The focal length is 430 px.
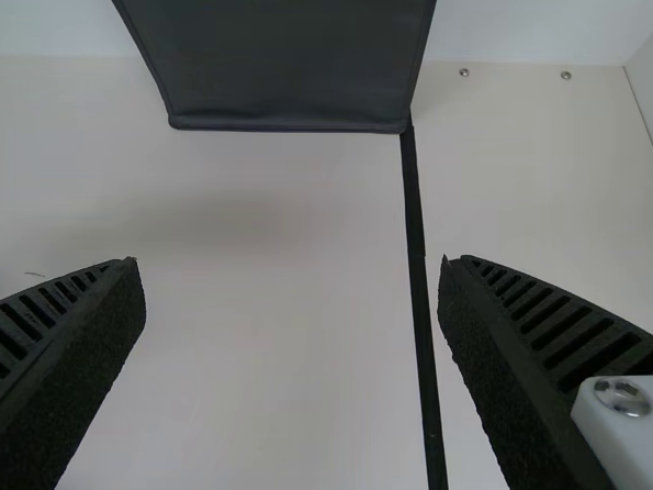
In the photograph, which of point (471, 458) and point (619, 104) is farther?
point (619, 104)

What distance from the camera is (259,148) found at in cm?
52.7

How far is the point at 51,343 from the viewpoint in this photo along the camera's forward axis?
79 millimetres

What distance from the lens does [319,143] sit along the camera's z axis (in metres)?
0.53

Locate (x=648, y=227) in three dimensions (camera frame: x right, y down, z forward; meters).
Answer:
(0.369, -0.020, 0.492)

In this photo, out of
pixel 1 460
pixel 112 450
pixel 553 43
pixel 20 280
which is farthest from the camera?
pixel 553 43

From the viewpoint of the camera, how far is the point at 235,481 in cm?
38.0

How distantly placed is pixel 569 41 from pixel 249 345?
555mm

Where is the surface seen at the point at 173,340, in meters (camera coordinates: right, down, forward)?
(-0.153, 0.095, 0.430)

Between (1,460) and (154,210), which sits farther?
(154,210)

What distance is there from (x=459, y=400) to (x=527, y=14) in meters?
0.47

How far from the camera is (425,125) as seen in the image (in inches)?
21.49

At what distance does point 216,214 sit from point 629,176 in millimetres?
496

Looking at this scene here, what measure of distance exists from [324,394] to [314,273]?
0.12 metres

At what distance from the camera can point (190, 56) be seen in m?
0.44

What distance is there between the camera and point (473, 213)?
0.49 m

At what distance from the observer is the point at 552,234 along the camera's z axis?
487 millimetres

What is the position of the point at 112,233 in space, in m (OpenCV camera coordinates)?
(-0.239, -0.013, 0.477)

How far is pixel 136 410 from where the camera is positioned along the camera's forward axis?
402mm

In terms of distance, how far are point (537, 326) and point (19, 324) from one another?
101 mm

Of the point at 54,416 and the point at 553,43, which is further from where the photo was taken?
the point at 553,43

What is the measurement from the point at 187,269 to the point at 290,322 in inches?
4.95

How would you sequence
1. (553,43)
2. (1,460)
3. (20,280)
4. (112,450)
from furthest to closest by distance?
(553,43) → (20,280) → (112,450) → (1,460)
